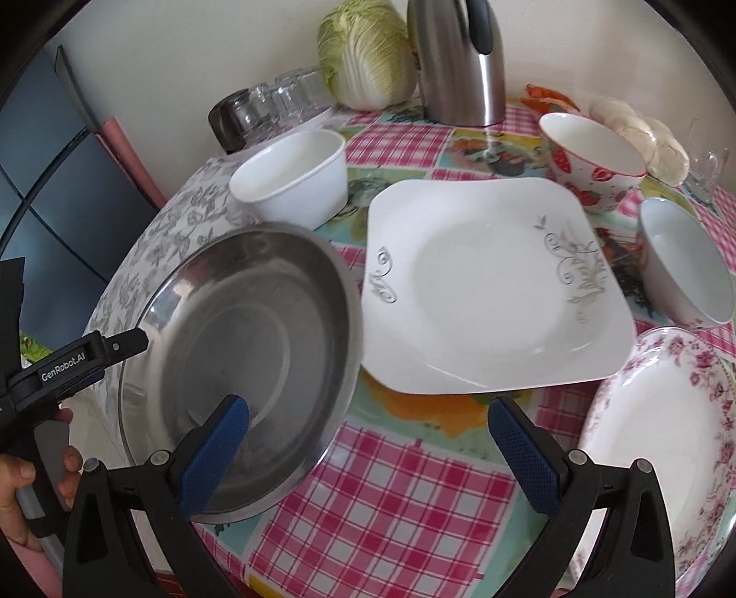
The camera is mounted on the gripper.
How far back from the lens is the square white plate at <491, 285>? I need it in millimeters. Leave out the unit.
172
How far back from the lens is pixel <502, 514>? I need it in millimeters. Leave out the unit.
109
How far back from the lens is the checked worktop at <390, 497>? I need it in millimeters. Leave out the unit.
129
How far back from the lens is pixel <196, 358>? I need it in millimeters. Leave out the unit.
211
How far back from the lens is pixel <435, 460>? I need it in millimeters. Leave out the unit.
136
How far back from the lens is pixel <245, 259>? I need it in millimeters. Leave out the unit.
236
